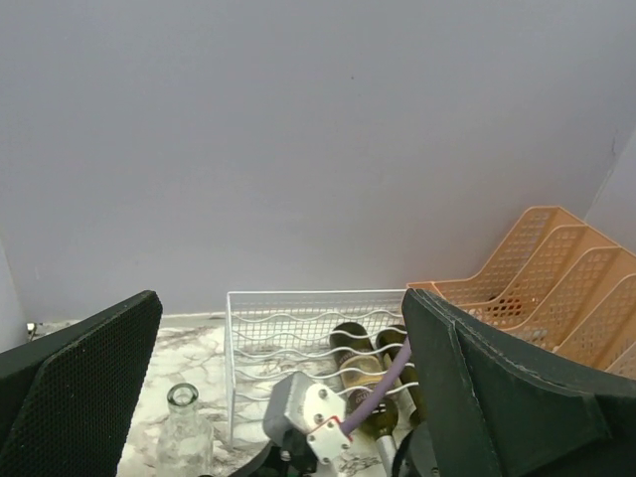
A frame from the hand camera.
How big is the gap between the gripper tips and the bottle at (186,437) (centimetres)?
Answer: 35.9cm
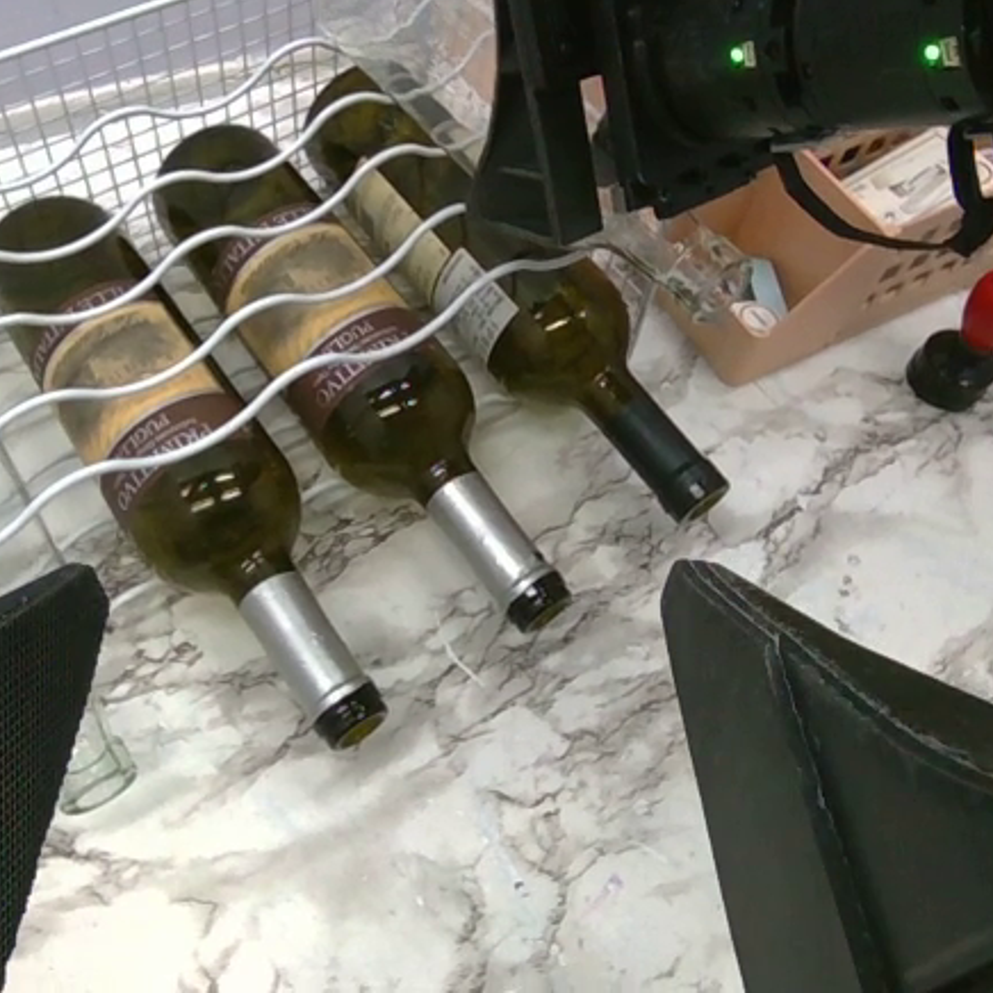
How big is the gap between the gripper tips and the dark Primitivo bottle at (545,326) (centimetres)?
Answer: 32.0cm
